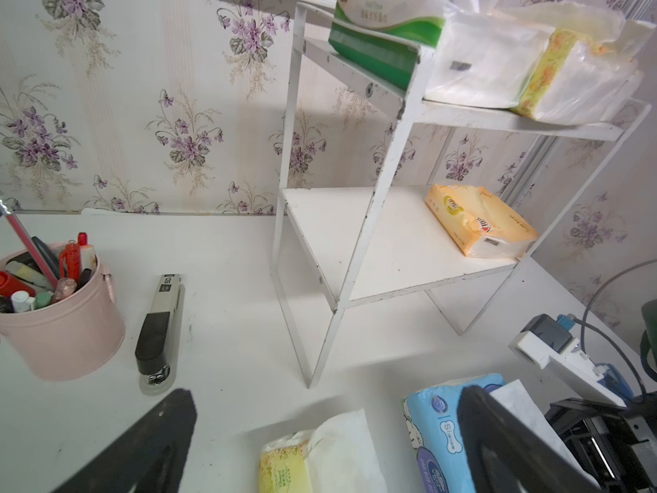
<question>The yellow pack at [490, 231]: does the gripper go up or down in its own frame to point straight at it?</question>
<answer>Down</answer>
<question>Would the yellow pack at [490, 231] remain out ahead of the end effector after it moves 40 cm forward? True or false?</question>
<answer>False</answer>
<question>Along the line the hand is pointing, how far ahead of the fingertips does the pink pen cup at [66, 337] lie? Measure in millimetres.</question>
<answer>About 147 mm</answer>
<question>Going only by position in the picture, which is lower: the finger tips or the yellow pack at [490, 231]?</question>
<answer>The finger tips</answer>
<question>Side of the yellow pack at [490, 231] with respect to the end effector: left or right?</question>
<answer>Right</answer>
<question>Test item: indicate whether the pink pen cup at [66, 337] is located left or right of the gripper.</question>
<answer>Left</answer>
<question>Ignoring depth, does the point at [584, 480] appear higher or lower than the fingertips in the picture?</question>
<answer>Lower</answer>
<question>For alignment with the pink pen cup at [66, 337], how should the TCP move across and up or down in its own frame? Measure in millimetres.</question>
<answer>Left: 265 mm; down: 118 mm</answer>
